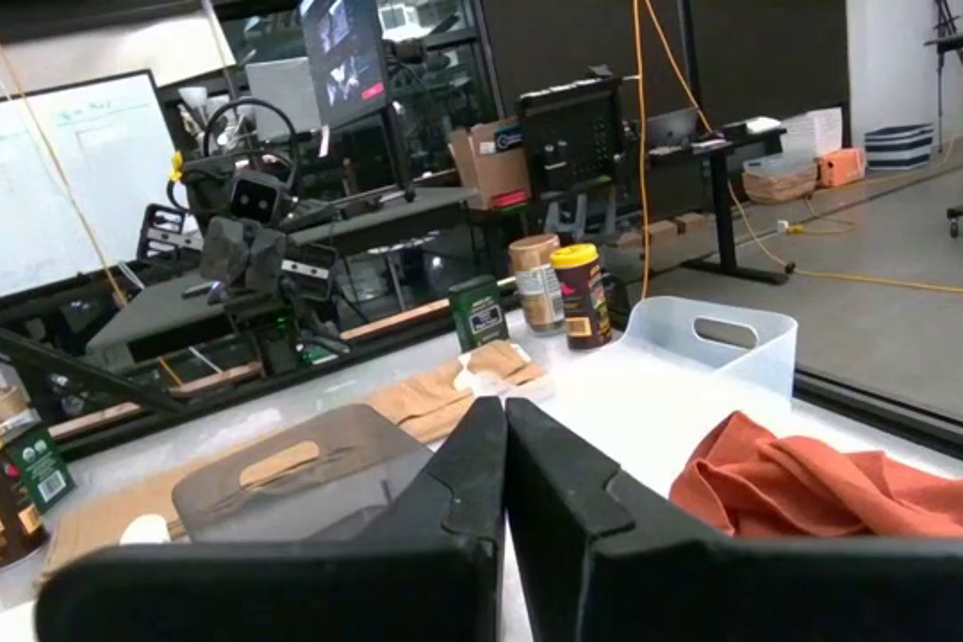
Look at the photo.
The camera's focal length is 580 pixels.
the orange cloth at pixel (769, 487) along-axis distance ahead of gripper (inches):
5.0
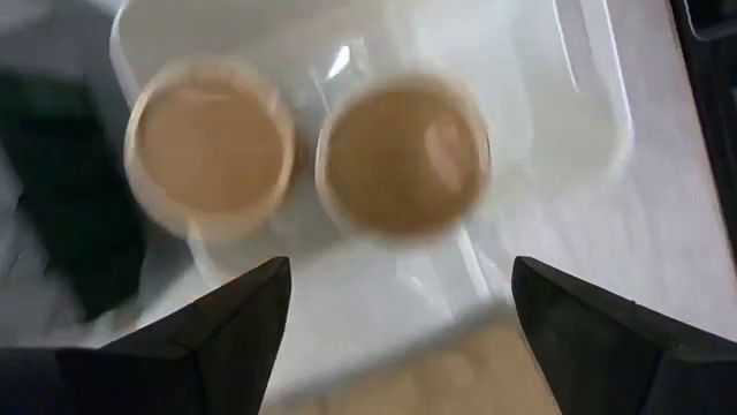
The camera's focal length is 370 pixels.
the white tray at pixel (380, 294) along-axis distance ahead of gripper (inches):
4.7
